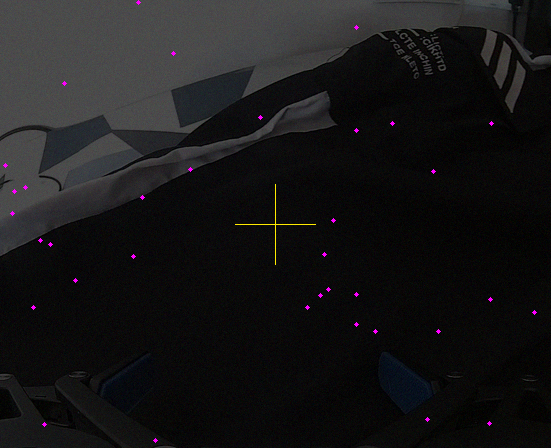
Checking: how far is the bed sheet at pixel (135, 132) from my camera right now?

35.0cm

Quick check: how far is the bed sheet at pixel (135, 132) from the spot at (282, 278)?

25.4cm

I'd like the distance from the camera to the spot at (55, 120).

37.6cm

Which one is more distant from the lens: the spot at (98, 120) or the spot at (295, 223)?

the spot at (98, 120)

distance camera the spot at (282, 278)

19.7cm

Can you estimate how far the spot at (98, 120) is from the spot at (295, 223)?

31.8cm

